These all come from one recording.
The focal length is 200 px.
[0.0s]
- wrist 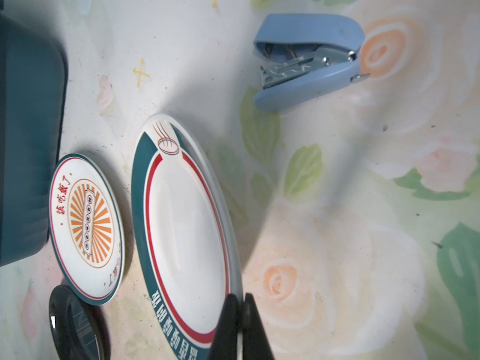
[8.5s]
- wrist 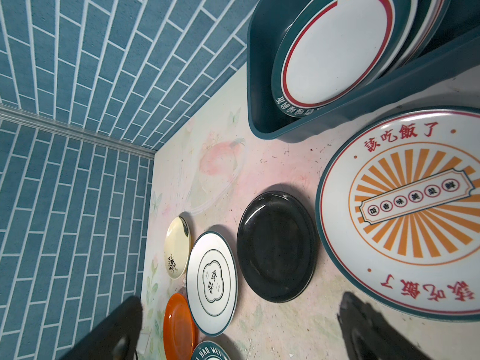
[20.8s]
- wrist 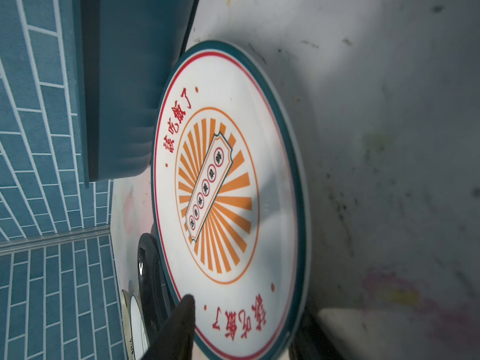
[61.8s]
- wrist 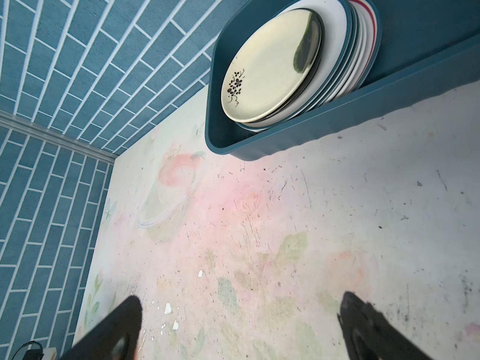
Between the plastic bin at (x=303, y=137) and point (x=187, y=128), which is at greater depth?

point (x=187, y=128)

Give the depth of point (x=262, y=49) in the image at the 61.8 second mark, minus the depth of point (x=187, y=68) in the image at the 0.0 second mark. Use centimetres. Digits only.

13.4

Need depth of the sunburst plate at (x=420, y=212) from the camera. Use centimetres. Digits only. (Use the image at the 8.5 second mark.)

20.1

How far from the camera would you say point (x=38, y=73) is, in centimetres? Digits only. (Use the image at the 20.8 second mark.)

36.7

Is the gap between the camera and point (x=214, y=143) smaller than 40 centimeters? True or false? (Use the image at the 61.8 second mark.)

True

